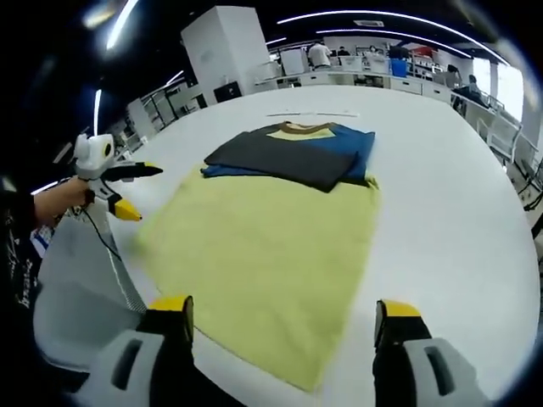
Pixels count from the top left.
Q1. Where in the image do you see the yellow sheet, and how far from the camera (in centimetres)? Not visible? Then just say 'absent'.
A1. x=263, y=237, 19.4cm

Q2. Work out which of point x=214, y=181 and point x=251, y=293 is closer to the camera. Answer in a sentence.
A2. I'd say point x=251, y=293.

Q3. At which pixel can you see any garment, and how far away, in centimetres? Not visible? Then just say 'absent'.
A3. x=293, y=155, 29.0cm

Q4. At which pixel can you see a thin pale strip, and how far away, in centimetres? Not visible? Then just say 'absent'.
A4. x=310, y=114, 45.3cm

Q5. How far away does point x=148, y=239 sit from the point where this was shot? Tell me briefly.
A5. About 24.4cm from the camera.

